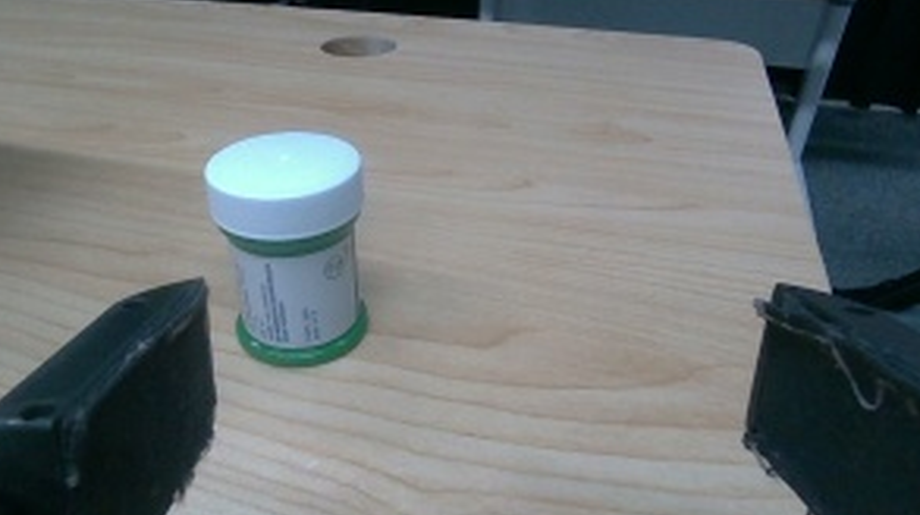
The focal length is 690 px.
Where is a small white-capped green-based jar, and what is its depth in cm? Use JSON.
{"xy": [287, 174], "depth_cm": 17.1}
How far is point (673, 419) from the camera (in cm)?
17.6
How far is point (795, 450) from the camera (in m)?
0.086
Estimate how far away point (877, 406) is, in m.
0.073
